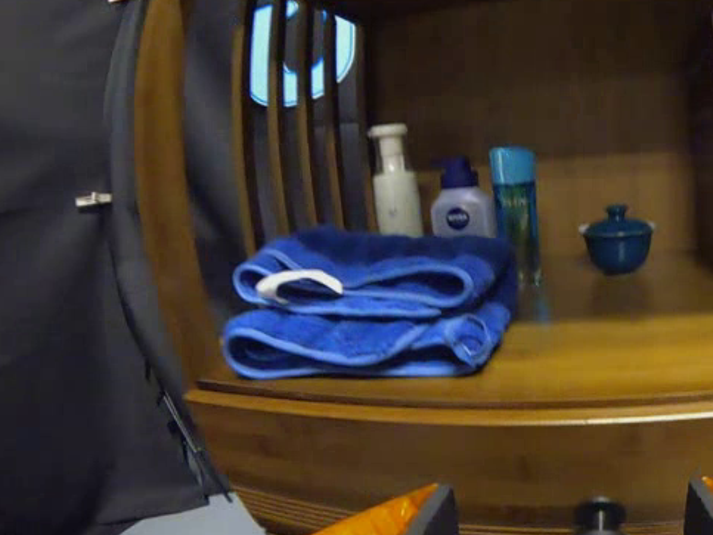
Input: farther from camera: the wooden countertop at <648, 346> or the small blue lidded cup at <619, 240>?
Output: That's the small blue lidded cup.
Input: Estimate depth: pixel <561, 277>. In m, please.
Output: Its depth is about 0.423 m.
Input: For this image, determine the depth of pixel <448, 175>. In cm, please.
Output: Roughly 45.4 cm.
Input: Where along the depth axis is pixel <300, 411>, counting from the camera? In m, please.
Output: Roughly 0.267 m.
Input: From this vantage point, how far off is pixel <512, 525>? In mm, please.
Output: It's 222 mm away.
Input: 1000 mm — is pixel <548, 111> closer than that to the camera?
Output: Yes.
